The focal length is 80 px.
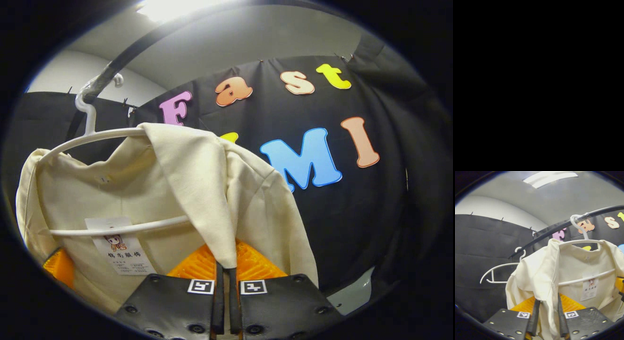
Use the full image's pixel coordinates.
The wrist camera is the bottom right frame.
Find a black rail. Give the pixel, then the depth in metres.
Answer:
(561, 226), 0.210 metres

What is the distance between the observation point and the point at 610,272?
135mm

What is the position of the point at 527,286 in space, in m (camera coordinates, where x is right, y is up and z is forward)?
(-0.022, -0.062, 0.122)

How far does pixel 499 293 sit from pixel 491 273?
0.939 ft

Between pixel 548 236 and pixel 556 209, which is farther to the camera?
pixel 556 209

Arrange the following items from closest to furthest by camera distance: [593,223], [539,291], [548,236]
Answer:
[539,291] < [548,236] < [593,223]

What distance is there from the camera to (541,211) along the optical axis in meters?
2.070

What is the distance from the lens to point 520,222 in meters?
1.657

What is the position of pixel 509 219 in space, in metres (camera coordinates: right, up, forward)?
(-0.699, 0.917, 1.431)

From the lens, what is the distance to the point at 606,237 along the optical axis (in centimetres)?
57.7

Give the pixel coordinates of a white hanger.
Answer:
(585,240)

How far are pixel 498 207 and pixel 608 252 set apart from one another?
2.116 metres

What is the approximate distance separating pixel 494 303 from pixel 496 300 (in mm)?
49

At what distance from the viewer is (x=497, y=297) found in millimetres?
665

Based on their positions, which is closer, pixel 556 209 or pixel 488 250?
pixel 488 250

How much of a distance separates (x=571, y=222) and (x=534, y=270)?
16.7 centimetres

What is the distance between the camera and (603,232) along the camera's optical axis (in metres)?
0.619

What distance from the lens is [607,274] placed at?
0.140 meters

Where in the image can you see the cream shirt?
(575,269)

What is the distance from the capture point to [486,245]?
781mm
